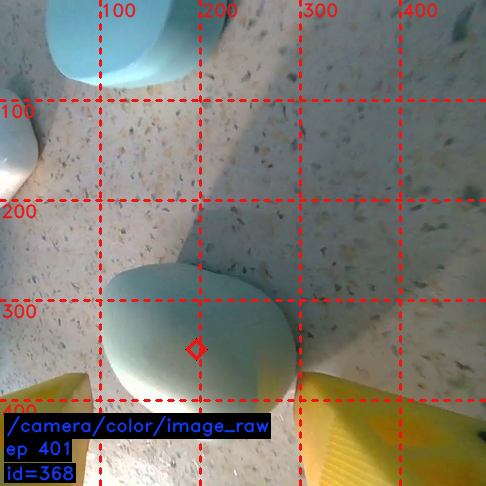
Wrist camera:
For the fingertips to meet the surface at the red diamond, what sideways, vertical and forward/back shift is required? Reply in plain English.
Roughly 0.1 cm to the right, 0.8 cm up and 0.6 cm forward.

